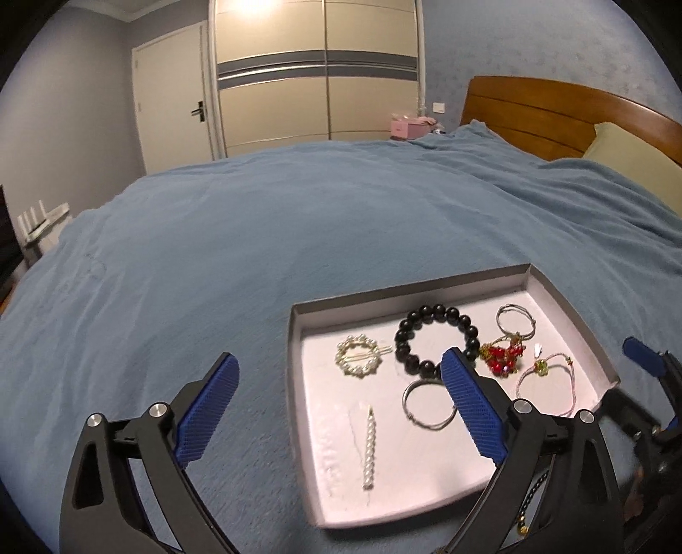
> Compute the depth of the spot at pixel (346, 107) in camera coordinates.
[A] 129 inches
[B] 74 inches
[B]
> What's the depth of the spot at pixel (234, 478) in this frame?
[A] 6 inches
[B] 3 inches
[A]
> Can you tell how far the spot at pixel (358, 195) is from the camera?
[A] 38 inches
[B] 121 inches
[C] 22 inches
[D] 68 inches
[C]
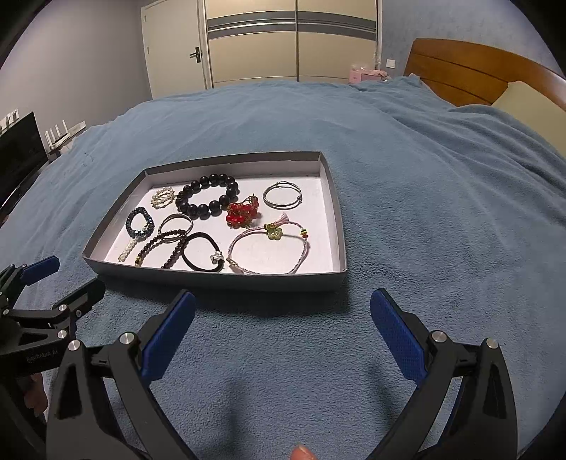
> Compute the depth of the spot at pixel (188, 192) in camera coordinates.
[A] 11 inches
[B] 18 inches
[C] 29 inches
[A]
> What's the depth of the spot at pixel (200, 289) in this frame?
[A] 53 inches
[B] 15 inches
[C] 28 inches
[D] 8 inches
[D]
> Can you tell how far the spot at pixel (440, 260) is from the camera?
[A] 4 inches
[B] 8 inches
[B]
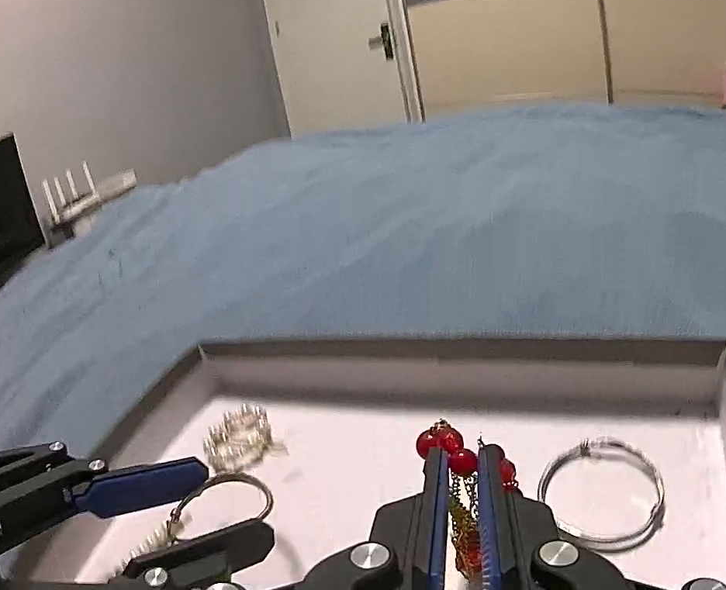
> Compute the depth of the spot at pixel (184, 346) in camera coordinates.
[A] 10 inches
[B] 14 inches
[B]
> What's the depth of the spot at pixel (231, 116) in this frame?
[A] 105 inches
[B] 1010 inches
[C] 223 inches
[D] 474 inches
[A]
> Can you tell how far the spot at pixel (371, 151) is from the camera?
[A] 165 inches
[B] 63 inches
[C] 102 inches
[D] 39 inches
[D]
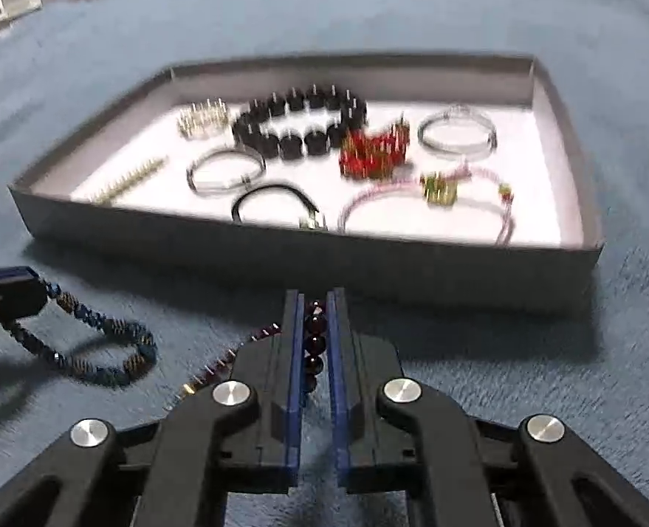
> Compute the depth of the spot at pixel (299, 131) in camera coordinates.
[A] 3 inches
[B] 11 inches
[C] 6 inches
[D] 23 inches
[B]
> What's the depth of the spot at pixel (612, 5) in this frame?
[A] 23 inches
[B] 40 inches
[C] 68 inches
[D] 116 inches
[A]
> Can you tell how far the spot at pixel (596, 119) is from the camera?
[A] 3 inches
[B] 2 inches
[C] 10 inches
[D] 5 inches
[C]
